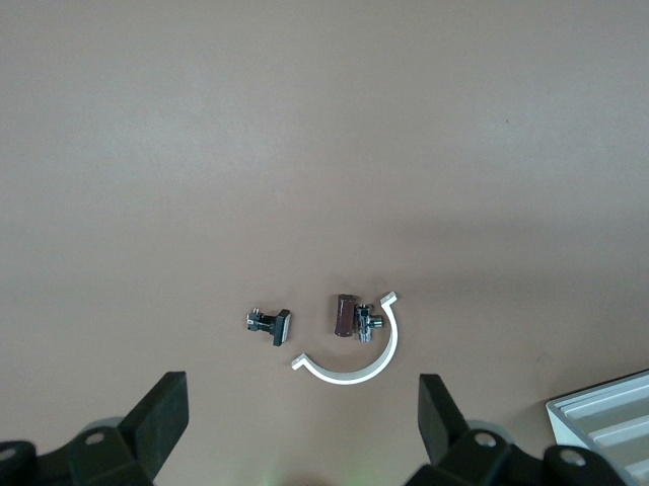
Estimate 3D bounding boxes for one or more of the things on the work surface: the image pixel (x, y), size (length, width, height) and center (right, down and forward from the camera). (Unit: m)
1. dark brown cylinder: [346, 303]; [0.061, 0.027, 0.024]; [0.032, 0.110, 0.610] m
2. black metal fitting: [277, 326]; [0.063, 0.050, 0.026]; [-0.085, 0.130, 0.612] m
3. black metal fitting: [366, 321]; [0.059, 0.038, 0.019]; [0.070, 0.123, 0.615] m
4. white curved plastic part: [349, 378]; [0.194, 0.096, 0.021]; [0.054, 0.169, 0.622] m

